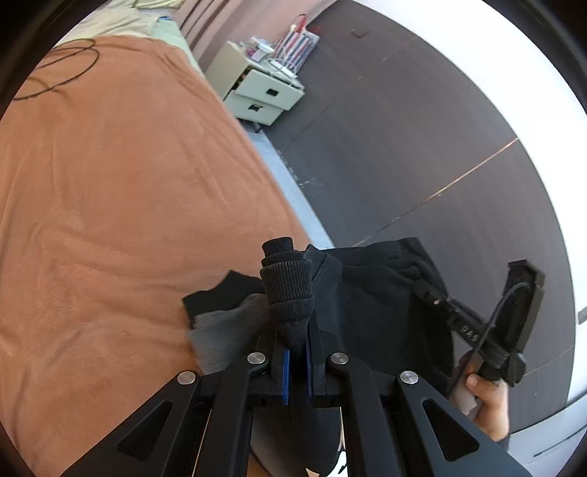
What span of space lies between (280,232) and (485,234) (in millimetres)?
936

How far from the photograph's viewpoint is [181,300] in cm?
17.9

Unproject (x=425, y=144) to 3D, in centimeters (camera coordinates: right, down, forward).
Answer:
(57.4, -47.9, 78.1)

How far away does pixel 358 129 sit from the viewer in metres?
0.941

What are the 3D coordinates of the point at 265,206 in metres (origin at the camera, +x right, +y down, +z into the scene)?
(-0.042, -0.068, 0.310)

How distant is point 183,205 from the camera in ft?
0.717

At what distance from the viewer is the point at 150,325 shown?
0.493ft

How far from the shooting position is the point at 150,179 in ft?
0.650

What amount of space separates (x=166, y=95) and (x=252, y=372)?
0.389 meters

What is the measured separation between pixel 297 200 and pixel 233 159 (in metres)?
0.854

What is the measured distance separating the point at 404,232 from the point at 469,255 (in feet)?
1.098

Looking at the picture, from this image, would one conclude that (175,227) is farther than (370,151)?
No

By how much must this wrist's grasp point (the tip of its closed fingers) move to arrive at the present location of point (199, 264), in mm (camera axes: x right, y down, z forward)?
(-93, -25, 76)

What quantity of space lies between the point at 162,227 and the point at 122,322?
0.100m

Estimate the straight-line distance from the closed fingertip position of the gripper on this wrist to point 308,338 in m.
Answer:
0.039

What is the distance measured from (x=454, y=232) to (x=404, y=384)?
3.287 feet

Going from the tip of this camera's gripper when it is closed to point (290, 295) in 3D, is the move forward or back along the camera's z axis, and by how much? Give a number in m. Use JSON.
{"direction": "back", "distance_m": 0.041}

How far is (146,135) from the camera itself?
203 mm

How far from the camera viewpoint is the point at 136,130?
0.632ft

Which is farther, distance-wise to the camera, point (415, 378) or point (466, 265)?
point (466, 265)

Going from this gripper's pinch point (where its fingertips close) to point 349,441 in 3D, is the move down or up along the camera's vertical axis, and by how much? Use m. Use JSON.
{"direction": "down", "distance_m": 0.018}

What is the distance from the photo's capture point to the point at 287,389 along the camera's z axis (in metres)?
0.069

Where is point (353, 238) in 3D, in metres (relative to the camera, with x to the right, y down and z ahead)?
(0.294, -0.079, 1.102)

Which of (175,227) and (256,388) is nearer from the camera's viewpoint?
(256,388)

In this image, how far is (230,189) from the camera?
0.913ft

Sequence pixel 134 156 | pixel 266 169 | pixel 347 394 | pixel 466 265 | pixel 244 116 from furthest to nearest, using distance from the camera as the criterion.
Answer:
pixel 244 116
pixel 466 265
pixel 266 169
pixel 134 156
pixel 347 394

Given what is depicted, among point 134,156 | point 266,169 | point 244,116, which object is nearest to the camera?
point 134,156
